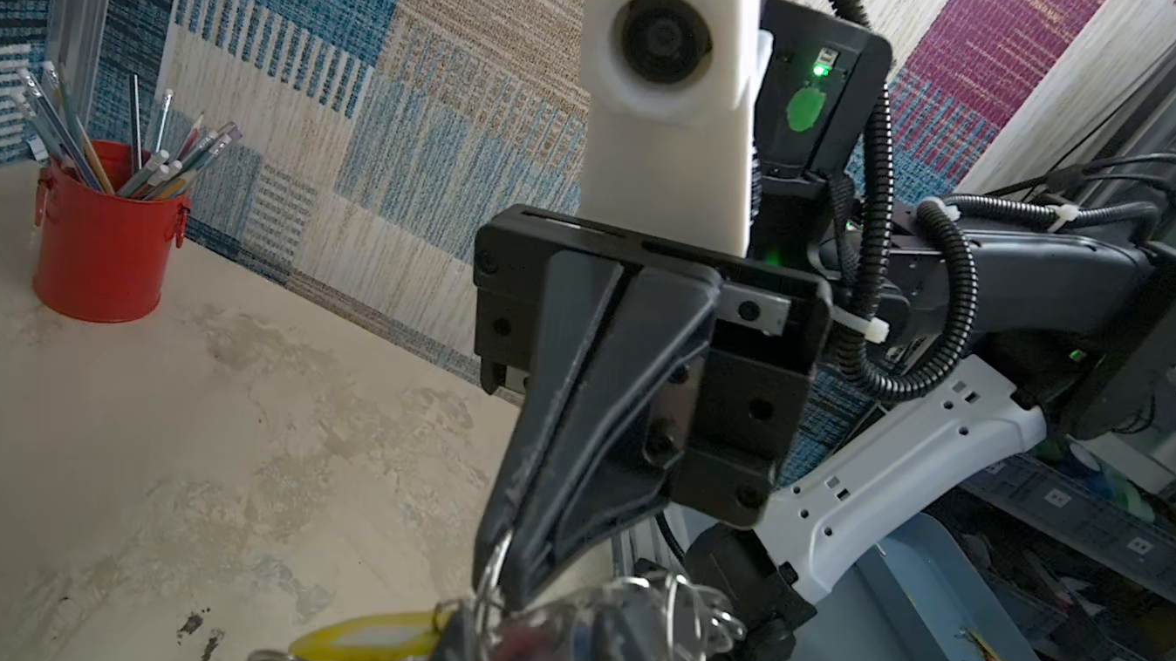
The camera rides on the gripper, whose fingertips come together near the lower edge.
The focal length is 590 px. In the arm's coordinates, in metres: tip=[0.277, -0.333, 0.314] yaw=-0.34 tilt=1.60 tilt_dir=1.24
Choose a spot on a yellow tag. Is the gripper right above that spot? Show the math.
Yellow tag: at (365, 637)
Going straight down, the gripper lands: below the image
Gap right in the image ≈ -0.021 m
Gap up in the image ≈ 0.014 m
Image right, in the arm's axes = (cos(yaw), sin(yaw)) = (cos(-0.34), sin(-0.34)) = (0.943, -0.333)
Image up, in the arm's axes = (-sin(yaw), cos(yaw)) = (0.333, 0.943)
Move = gap right × image right + gap up × image up = -0.021 × (0.943, -0.333) + 0.014 × (0.333, 0.943) = (-0.015, 0.020) m
Target = tip + move = (0.277, -0.333) + (-0.015, 0.020) = (0.262, -0.313) m
Length of the move = √((-0.015)² + 0.020²) = 0.025 m
Lined up (within 0.02 m)? 0.025 ≥ 0.02, so no
